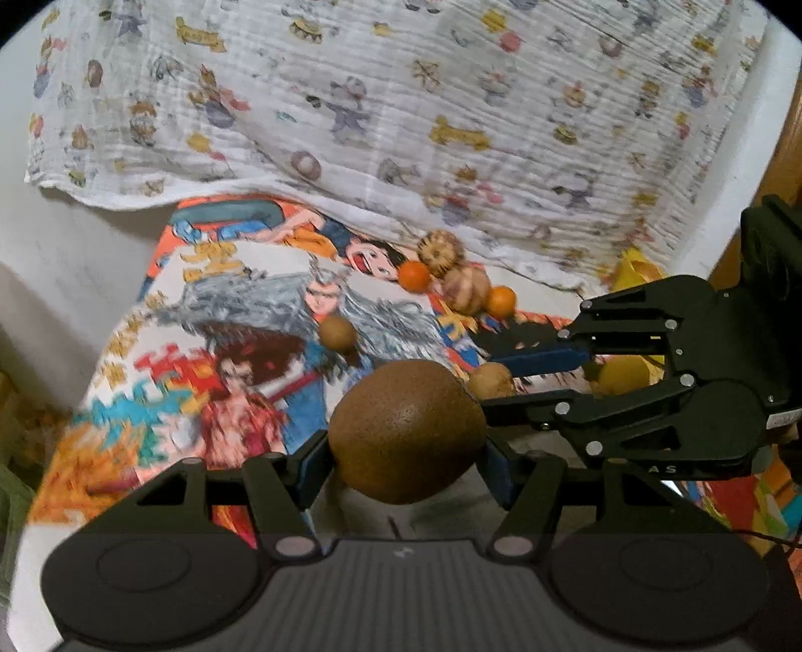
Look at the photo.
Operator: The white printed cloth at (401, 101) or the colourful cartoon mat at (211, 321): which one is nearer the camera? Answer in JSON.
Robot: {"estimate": "colourful cartoon mat"}
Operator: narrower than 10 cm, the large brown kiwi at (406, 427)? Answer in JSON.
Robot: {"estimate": true}
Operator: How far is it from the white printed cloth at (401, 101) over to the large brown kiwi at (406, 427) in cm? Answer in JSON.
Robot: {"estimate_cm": 34.3}
